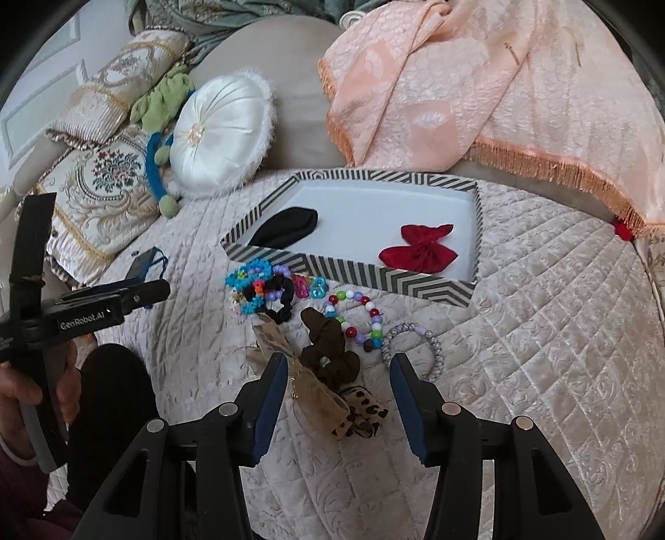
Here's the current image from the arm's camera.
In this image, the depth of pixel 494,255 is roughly 0.269 metres.
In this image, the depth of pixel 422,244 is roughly 0.265 metres.
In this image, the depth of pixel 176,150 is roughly 0.558 metres.
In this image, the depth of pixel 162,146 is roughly 0.578 metres.
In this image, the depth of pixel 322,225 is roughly 0.367 metres.
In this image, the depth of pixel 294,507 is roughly 0.138 metres.
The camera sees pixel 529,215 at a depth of 0.307 metres.
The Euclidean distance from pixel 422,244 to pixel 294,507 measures 0.277 metres.
